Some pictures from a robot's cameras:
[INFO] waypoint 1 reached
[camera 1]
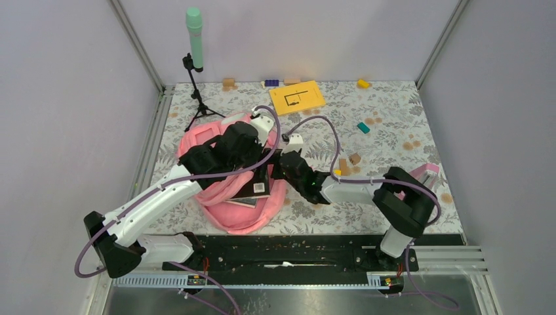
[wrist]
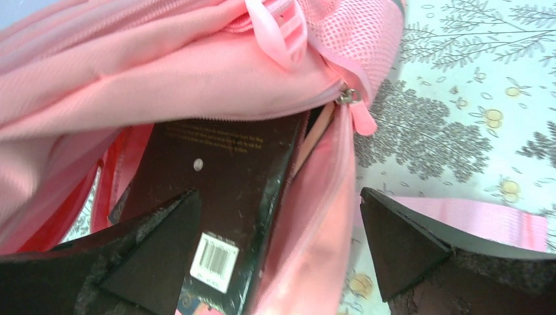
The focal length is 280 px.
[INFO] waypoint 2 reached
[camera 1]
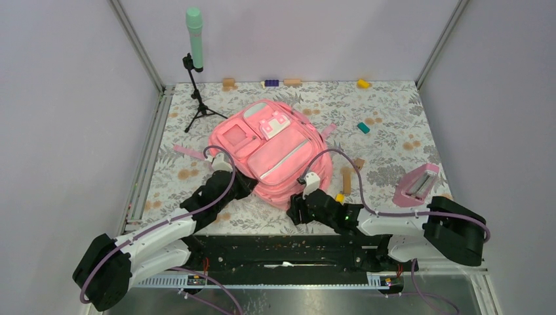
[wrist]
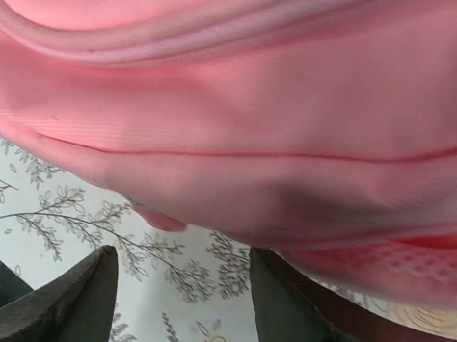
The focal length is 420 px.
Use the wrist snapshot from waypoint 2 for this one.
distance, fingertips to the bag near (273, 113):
72 mm.
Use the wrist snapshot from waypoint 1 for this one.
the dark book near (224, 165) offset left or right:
Left by 44 mm.
